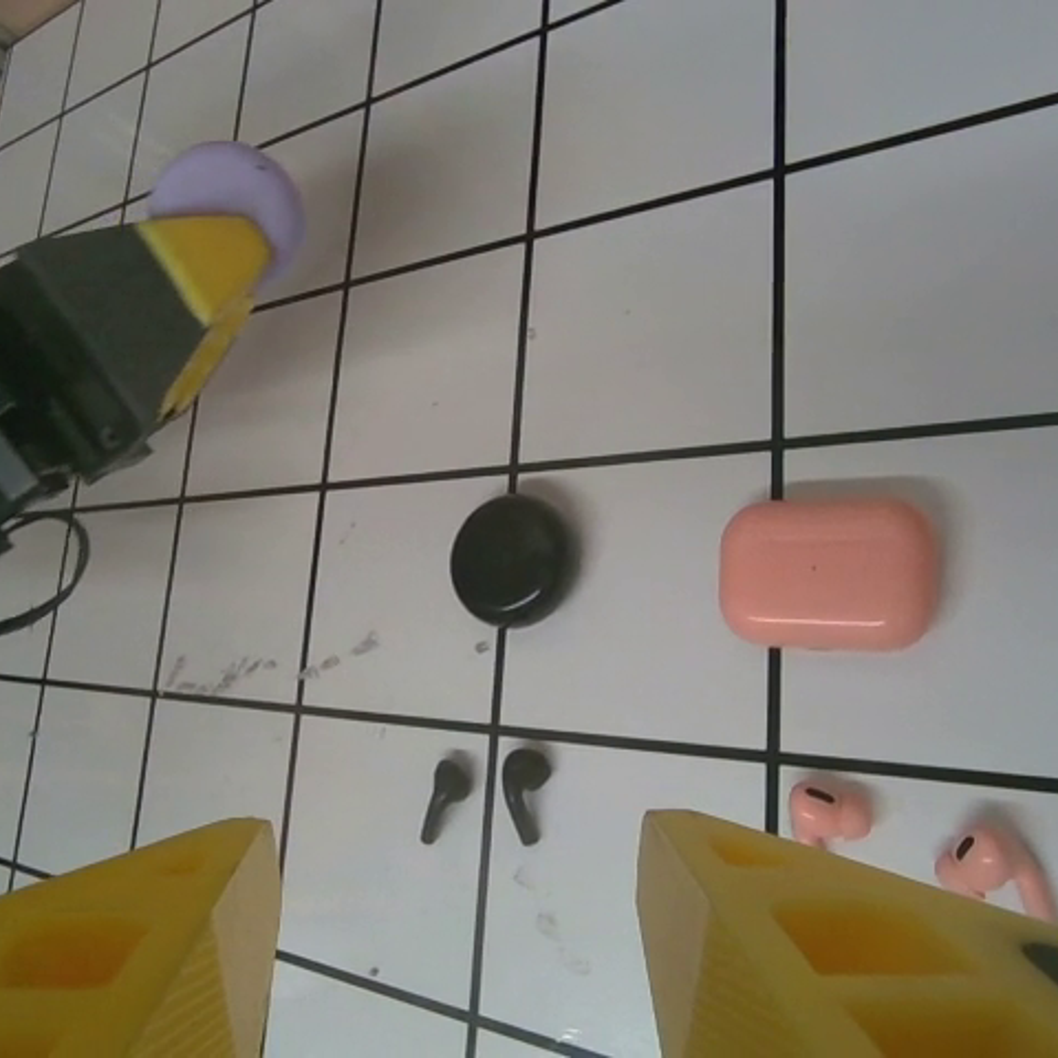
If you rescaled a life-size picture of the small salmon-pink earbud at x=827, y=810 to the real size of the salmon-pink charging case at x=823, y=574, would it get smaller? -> no
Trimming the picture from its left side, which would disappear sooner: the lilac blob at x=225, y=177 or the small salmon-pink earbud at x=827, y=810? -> the lilac blob
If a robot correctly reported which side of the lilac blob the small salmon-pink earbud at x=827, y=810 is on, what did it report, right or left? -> right
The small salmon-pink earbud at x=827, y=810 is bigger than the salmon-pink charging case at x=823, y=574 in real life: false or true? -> false
